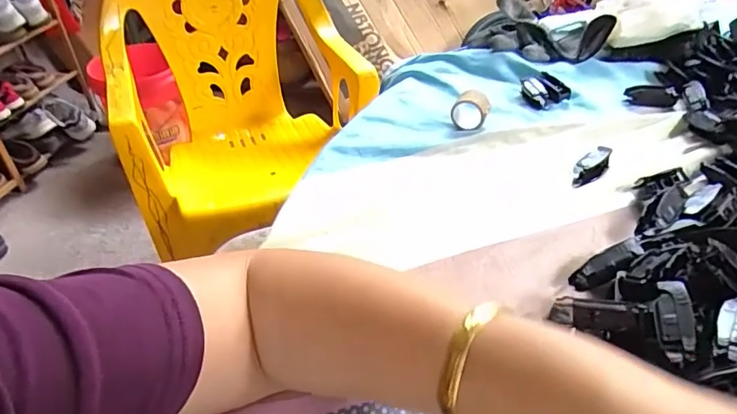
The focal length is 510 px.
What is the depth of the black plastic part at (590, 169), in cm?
42.5
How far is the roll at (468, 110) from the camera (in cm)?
48.2
